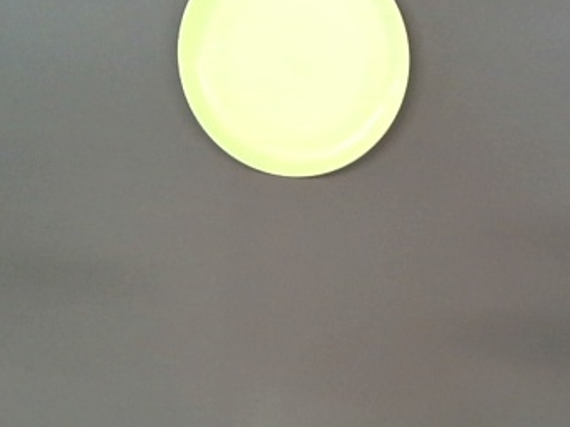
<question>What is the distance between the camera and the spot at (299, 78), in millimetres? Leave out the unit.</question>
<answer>542</answer>
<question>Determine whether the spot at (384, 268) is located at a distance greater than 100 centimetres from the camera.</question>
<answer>No.</answer>
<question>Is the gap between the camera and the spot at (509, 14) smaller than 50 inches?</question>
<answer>Yes.</answer>
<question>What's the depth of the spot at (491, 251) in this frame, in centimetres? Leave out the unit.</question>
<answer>55.4</answer>
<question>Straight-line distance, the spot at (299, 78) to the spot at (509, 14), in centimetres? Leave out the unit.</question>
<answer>17.6</answer>
